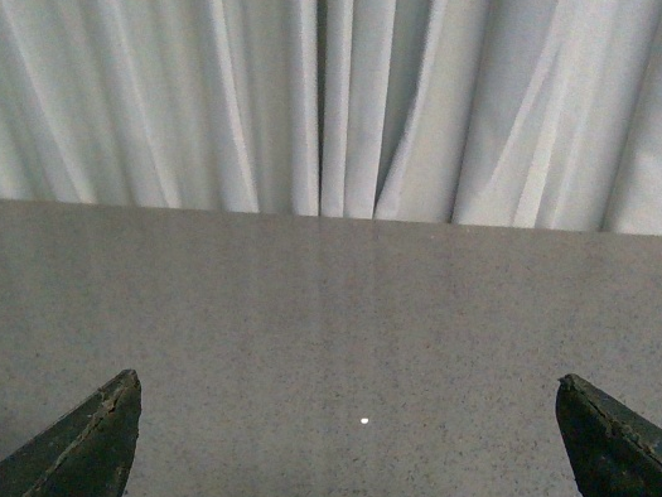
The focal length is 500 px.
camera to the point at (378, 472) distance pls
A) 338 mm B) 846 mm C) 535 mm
A

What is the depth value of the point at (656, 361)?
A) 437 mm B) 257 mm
A

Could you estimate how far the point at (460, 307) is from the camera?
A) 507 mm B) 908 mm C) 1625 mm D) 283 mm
A

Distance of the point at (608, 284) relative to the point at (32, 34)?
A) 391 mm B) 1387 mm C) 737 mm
C

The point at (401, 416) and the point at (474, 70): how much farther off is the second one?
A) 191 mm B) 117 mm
A

